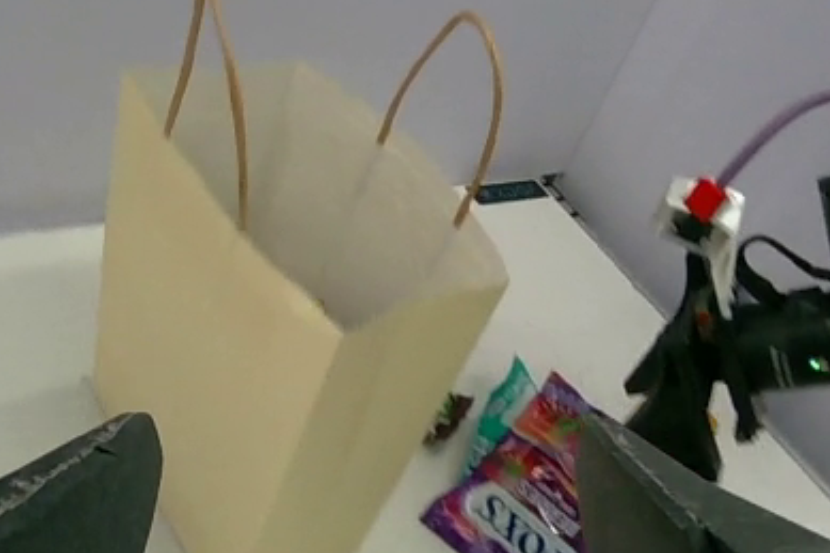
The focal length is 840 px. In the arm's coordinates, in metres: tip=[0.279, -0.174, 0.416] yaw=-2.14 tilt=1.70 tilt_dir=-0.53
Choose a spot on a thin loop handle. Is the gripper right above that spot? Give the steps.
Thin loop handle: pixel (464, 206)
Spot straight below the gripper: below the image
Offset right in the image: about 0.084 m
Offset up in the image: about 0.291 m
Image right, in the arm's axes = (cos(yaw), sin(yaw)) = (cos(-2.14), sin(-2.14)) = (-0.539, -0.842)
Image up, in the arm's axes = (-sin(yaw), cos(yaw)) = (0.842, -0.539)
Move = offset right * image right + offset up * image up = 0.084 * (-0.539, -0.842) + 0.291 * (0.842, -0.539) = (0.200, -0.228) m
New position = tip + move = (0.279, -0.174) + (0.200, -0.228) = (0.479, -0.402) m
Distance to move = sqrt(0.200^2 + (-0.228)^2) = 0.303 m
Lined up (within 0.02 m)? 0.303 >= 0.02, so no
